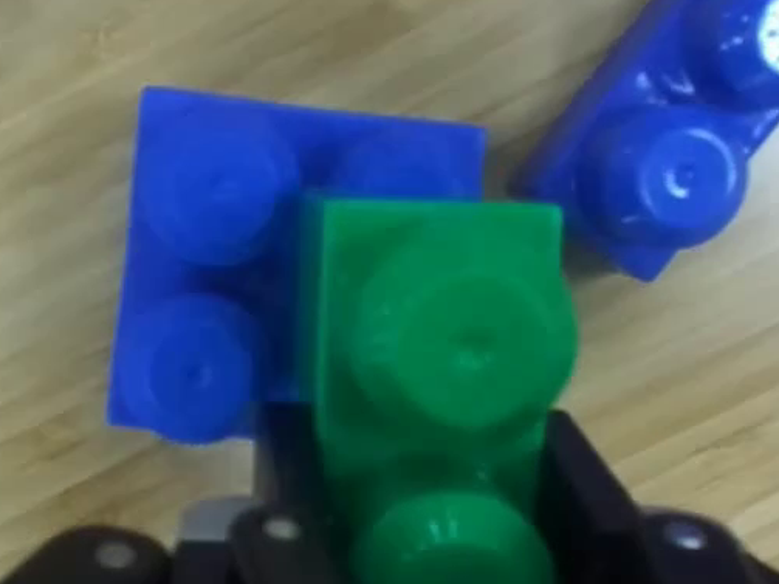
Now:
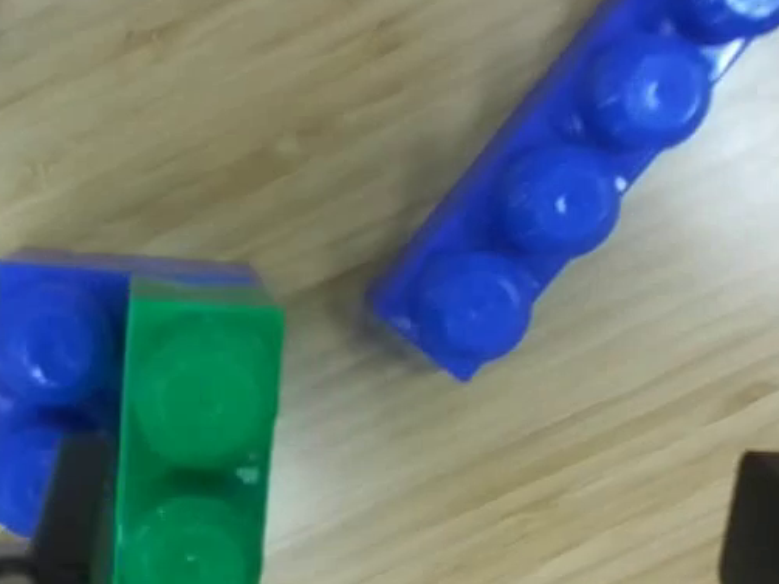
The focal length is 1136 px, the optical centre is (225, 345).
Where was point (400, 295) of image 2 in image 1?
[562, 173]
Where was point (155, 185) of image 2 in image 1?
[245, 52]
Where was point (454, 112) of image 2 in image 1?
out of view
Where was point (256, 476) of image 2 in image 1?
moved
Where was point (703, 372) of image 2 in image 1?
out of view
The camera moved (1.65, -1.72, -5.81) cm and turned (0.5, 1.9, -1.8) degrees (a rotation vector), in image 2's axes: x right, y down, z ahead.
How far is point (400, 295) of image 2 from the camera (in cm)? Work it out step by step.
Match in image 1: (562, 173)
Lens distortion: small
Without the rotation = (562, 173) rotated by (-0.5, -1.9, 1.8) degrees = (526, 195)
Parallax in x = 526 - 400 = 126 px
Pixels from centre = 526 - 225 = 301 px
Depth = (focal length * move right - pixels from centre * move ahead) / parallax = (1136 * 1.65 - 301 * (-5.81)) / 126 = (1874.4 - (-1748.81)) / 126 = 3623.21 / 126 = 28.8 cm
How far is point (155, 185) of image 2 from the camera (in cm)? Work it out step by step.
Match in image 1: (245, 52)
Lens distortion: small
Without the rotation = (245, 52) rotated by (-0.5, -1.9, 1.8) degrees = (216, 63)
Parallax in y = 63 - 185 = -122 px
Pixels from centre = 63 - 345 = -282 px
Depth = (focal length * move down - pixels from centre * move ahead) / parallax = (1136 * (-1.72) - (-282) * (-5.81)) / (-122) = (-1953.92 - 1638.42) / (-122) = -3592.34 / (-122) = 29.4 cm
